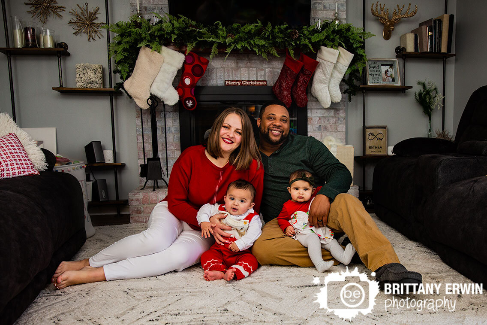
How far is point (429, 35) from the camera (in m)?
3.074
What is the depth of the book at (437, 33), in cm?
305.9
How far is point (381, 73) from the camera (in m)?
3.146
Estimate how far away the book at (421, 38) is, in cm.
309.0
